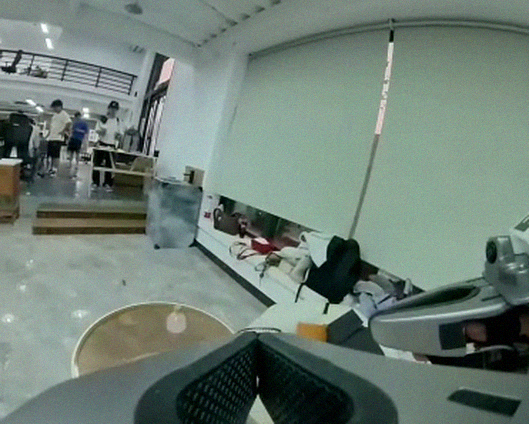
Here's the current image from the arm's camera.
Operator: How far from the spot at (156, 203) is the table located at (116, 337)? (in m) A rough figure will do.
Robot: Approximately 1.9 metres
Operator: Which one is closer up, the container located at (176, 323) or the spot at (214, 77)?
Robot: The container located at (176, 323)
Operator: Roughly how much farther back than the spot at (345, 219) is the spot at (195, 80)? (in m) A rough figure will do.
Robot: Approximately 1.4 metres
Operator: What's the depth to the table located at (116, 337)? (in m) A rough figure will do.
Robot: Approximately 0.7 metres
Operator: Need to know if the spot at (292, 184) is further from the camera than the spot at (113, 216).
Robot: No
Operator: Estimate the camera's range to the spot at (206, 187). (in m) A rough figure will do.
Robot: Approximately 2.6 metres
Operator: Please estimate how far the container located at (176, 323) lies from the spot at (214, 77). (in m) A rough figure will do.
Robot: Approximately 3.0 metres
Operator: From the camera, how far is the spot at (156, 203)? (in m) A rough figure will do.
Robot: Approximately 2.3 metres
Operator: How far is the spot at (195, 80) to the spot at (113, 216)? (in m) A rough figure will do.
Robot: Approximately 2.4 metres
